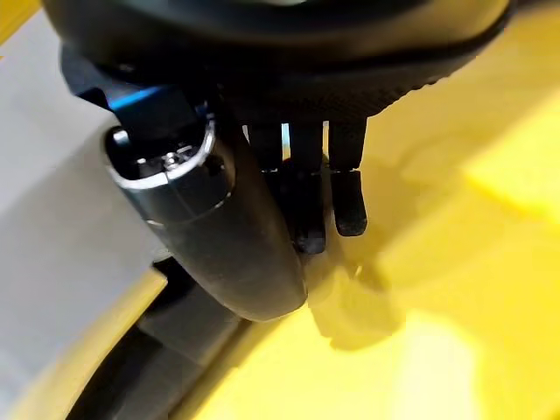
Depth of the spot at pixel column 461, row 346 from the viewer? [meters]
Approximately 0.107m.
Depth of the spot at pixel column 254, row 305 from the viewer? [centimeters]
Approximately 8.7cm.
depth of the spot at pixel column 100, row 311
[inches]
Approximately 5.9in.
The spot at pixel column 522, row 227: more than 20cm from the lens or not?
Nope.
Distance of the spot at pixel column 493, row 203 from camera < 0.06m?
Nope.
